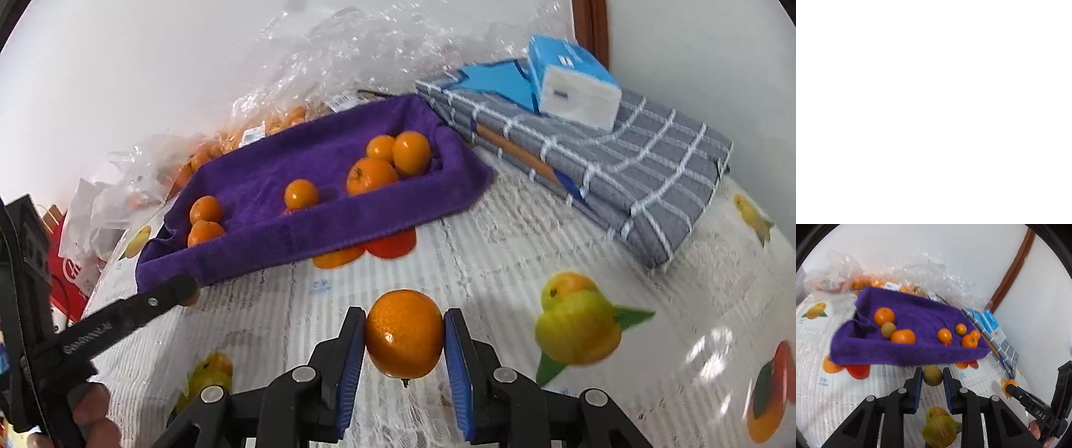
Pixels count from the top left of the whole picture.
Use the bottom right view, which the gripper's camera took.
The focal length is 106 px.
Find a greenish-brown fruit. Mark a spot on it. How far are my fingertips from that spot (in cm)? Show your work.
Where the fingertips would meet: at (932, 371), depth ≈ 13.1 cm
Greenish-brown fruit: at (932, 375), depth ≈ 11.2 cm
Forward = object depth - fingertip depth = 11.2 - 13.1 = -1.9 cm
Right of the fingertips ≈ 0.1 cm
Down from the fingertips ≈ 0.0 cm
Total distance = sqrt(forward^2 + right^2 + down^2) = sqrt((-1.9)^2 + 0.1^2 + 0.0^2) = 1.9 cm
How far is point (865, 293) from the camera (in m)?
0.195
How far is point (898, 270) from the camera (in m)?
0.327
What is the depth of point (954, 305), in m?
0.426
